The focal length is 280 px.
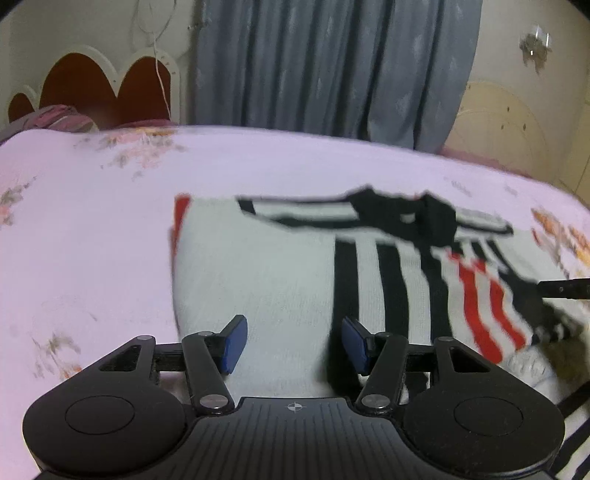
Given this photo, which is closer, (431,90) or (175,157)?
(175,157)

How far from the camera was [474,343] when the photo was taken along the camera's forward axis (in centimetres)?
16.9

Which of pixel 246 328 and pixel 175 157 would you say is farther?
pixel 175 157

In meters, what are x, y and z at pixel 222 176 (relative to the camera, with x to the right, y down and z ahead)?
(-0.089, -0.094, 0.316)

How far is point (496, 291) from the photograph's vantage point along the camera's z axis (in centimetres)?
21.9

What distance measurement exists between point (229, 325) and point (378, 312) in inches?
4.15

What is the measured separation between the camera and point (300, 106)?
1364 millimetres

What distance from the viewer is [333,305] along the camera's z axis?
18.6 centimetres

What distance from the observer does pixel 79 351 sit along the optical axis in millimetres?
129

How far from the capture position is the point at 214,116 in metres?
1.336

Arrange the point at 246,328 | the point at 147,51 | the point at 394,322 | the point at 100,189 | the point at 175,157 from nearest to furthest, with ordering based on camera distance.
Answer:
the point at 246,328, the point at 394,322, the point at 100,189, the point at 175,157, the point at 147,51

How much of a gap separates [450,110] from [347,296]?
168.4cm

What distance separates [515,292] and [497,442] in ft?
0.854

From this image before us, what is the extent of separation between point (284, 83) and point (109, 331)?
1.479 m

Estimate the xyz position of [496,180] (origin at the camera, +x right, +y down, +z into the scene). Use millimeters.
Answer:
(484, -180, 525)

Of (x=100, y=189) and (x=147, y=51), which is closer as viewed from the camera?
(x=100, y=189)

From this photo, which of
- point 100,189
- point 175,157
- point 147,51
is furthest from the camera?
point 147,51

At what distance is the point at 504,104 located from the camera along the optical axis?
1394mm

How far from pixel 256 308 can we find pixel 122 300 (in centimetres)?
9.8

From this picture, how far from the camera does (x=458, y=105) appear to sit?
1.292 metres

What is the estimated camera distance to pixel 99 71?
40.08 inches

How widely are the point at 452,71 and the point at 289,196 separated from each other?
1.596m

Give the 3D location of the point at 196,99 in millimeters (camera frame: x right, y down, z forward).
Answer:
(-543, -840, 1261)
